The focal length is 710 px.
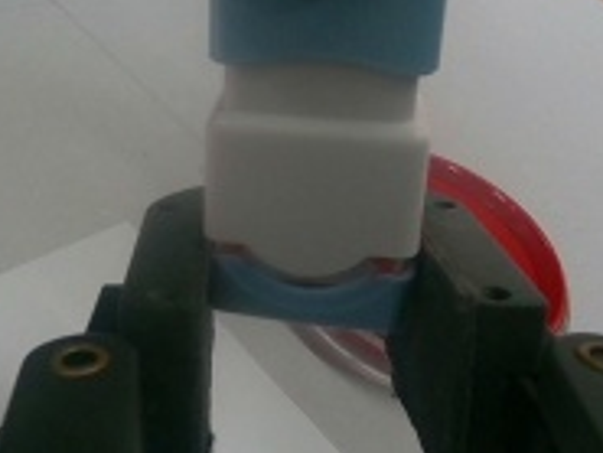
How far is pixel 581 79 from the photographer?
325 millimetres

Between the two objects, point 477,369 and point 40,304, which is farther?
point 40,304

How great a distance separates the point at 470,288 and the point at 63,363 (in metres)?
0.042

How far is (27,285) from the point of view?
158 millimetres

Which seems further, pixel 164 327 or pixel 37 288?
pixel 37 288

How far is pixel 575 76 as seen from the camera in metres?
0.324

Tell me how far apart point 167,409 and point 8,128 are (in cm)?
14.5

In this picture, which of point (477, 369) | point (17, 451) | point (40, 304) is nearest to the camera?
point (17, 451)

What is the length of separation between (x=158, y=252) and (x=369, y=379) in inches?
4.00

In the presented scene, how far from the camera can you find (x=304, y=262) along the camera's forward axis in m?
0.085

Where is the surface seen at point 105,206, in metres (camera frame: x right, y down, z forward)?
(-0.052, -0.005, 0.182)

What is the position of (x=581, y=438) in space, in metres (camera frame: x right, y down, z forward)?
(0.024, 0.018, 0.064)

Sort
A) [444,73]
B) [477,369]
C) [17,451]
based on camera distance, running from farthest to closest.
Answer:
[444,73], [477,369], [17,451]

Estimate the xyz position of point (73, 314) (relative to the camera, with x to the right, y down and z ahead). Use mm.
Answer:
(-52, 20, 157)

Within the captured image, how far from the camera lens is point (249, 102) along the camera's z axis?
0.262ft

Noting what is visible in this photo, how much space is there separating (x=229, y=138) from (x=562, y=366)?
0.042 meters

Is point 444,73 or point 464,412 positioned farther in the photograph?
point 444,73

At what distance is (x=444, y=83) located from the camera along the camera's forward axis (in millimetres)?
284

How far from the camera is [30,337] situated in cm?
14.9

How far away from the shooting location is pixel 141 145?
20.3 cm

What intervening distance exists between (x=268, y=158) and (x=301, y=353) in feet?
0.317

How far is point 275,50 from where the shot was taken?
7.6 centimetres

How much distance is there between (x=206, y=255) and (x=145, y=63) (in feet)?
0.540
